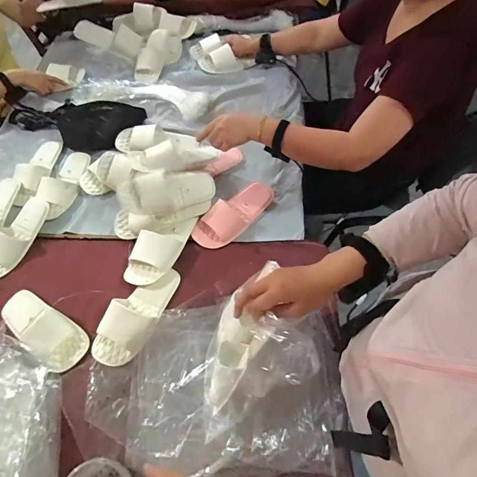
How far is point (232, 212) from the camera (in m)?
0.826
